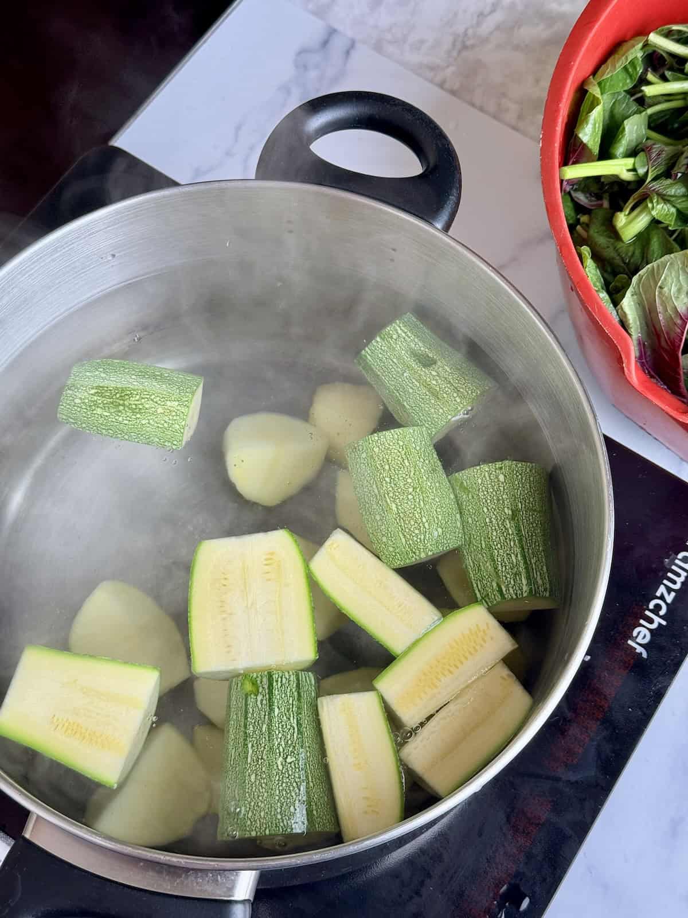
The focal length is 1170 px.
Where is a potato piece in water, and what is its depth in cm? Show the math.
Position in the image: (155, 794)
Endpoints: (111, 835), (196, 755)
Size in the image = sqrt((196 - 111)^2 + (835 - 755)^2) = 117 px
Real size: about 5.1 cm
Distance = focal length * real size / size in the image = 1170 * 5.1 / 117 = 51.0 cm
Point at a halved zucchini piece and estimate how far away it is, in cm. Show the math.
Position in the image: (274, 760)
Endpoints: (273, 672), (276, 833)
Size in the image = sqrt((276 - 273)^2 + (833 - 672)^2) = 161 px
Real size: about 6.8 cm
Distance = focal length * real size / size in the image = 1170 * 6.8 / 161 = 49.4 cm
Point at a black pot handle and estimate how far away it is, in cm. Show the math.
Position in the image: (368, 117)
Endpoints: (274, 129), (460, 177)
Size in the image = sqrt((460 - 274)^2 + (177 - 129)^2) = 192 px
Real size: about 8.5 cm
Distance = focal length * real size / size in the image = 1170 * 8.5 / 192 = 51.8 cm
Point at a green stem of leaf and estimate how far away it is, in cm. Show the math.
Position in the image: (597, 168)
Endpoints: (559, 174), (634, 163)
Size in the image = sqrt((634 - 559)^2 + (174 - 163)^2) = 76 px
Real size: about 3.5 cm
Distance = focal length * real size / size in the image = 1170 * 3.5 / 76 = 53.9 cm
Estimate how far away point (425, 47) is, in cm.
63.5
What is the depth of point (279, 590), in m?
0.518
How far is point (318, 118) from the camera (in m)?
0.512
